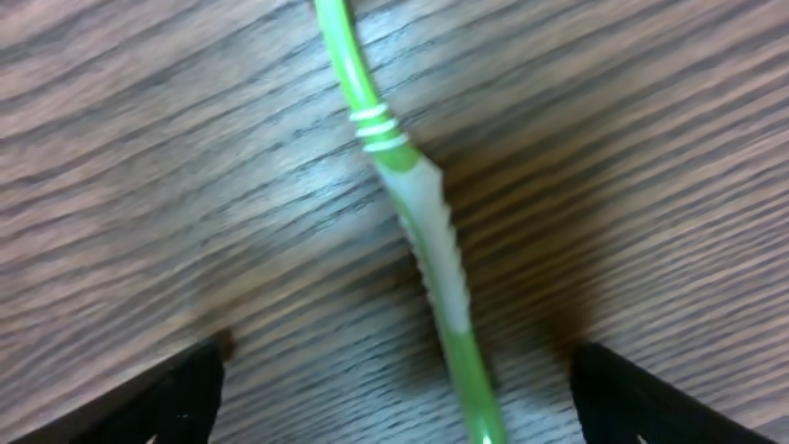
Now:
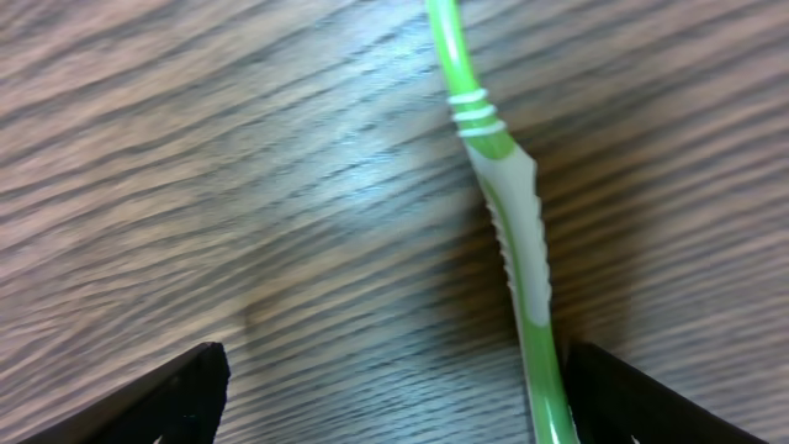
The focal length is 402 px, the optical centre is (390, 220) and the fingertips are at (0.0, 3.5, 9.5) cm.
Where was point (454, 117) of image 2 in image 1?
[356, 133]
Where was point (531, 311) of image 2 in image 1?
[451, 320]
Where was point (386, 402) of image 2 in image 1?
[357, 407]
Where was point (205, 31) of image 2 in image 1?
[99, 54]
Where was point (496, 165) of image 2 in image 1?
[402, 178]
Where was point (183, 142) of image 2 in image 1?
[83, 169]
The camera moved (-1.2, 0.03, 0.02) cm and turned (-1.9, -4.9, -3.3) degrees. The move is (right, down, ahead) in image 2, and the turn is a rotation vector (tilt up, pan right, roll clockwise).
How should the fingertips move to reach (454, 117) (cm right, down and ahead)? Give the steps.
Match in image 1: (356, 133)
Lens distortion: small
With the camera's turn undone = (356, 133) rotated by (1.9, 4.9, 3.3) degrees = (396, 118)
Disparity in x = 396 − 454 = -58 px
Pixels from centre = 396 − 390 = 6 px
Depth = (focal length × move right − pixels from centre × move ahead) ÷ disparity = (402 × (-1.2) − 6 × 0.02) ÷ (-58) = (-482.4 − 0.12) ÷ (-58) = -482.52 ÷ (-58) = 8.3 cm
Right of the camera = (x − centre x) × depth ÷ focal length = (454 − 390) × 8.3 ÷ 402 = 1.3 cm
Down from the camera = (y − centre y) × depth ÷ focal length = (117 − 220) × 8.3 ÷ 402 = -2.1 cm
Offset = (right, down, depth) − fingertips = (1.3, -2.1, 8.3) − (0.0, 3.5, 9.5) = (1.3, -5.6, -1.2) cm
Between the fingers? no
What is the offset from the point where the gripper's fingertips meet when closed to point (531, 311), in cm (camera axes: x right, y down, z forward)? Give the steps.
Match in image 1: (451, 320)
Lens distortion: small
With the camera's turn undone = (451, 320) rotated by (1.9, 4.9, 3.3) degrees = (481, 312)
Disparity in x = 481 − 531 = -50 px
Pixels from centre = 481 − 390 = 91 px
Depth = (focal length × move right − pixels from centre × move ahead) ÷ disparity = (402 × (-1.2) − 91 × 0.02) ÷ (-50) = (-482.4 − 1.82) ÷ (-50) = -484.22 ÷ (-50) = 9.7 cm
Right of the camera = (x − centre x) × depth ÷ focal length = (531 − 390) × 9.7 ÷ 402 = 3.4 cm
Down from the camera = (y − centre y) × depth ÷ focal length = (311 − 220) × 9.7 ÷ 402 = 2.2 cm
Offset = (right, down, depth) − fingertips = (3.4, 2.2, 9.7) − (0.0, 3.5, 9.5) = (3.4, -1.3, 0.2) cm
Between the fingers? maybe
